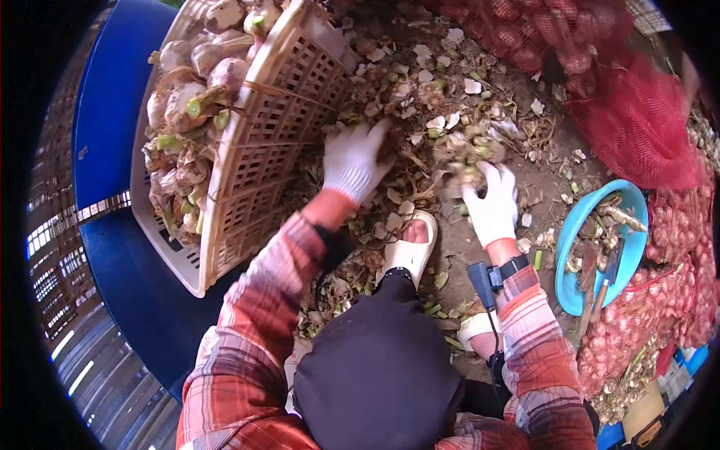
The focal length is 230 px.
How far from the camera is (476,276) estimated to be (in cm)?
31.0

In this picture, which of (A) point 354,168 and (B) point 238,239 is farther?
(B) point 238,239

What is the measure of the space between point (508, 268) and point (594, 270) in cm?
39.1

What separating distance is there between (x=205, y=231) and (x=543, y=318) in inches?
19.56

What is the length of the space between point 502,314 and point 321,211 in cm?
30.5

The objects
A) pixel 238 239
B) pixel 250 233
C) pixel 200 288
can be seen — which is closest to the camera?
pixel 200 288

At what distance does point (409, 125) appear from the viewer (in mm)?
434

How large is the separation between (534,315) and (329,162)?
1.249 feet

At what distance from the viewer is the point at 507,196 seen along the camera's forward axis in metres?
0.35

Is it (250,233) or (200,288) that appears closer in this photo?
(200,288)

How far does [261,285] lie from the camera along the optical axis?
257 mm

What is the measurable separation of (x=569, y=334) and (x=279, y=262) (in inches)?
36.37

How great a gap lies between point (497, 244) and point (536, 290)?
9.6 cm

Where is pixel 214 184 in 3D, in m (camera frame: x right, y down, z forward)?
(-0.208, -0.054, 0.234)

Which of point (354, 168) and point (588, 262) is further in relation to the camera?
point (588, 262)

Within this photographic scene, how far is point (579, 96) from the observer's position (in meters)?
0.29

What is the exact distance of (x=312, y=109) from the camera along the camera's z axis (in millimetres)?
366

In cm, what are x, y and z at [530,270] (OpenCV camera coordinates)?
(21.9, 6.1, 28.1)

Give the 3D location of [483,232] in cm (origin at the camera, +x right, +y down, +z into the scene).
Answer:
(17.0, 0.7, 35.2)

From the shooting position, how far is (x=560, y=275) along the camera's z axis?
37.2 centimetres

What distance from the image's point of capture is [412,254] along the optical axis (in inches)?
17.91

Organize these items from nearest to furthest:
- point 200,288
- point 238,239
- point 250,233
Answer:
point 200,288 < point 238,239 < point 250,233

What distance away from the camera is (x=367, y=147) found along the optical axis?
0.34 meters
